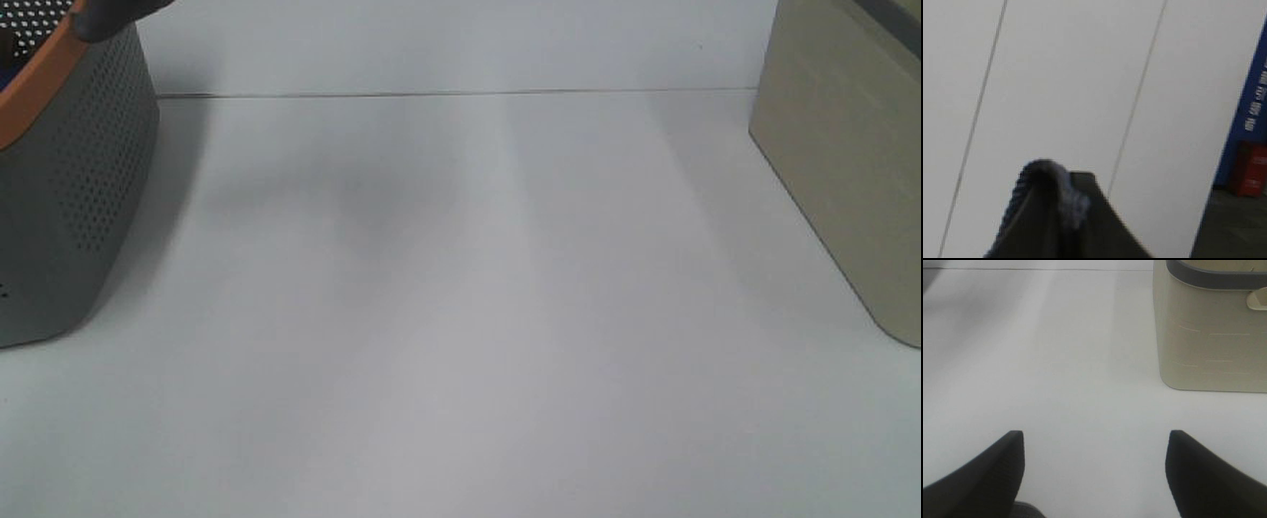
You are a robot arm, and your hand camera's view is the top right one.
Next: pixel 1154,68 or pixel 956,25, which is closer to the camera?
pixel 956,25
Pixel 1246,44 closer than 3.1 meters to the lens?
yep
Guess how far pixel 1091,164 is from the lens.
roughly 1.25 meters
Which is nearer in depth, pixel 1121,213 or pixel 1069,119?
pixel 1069,119
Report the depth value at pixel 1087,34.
roughly 1.12 meters
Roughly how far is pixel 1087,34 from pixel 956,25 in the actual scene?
roughly 0.31 meters
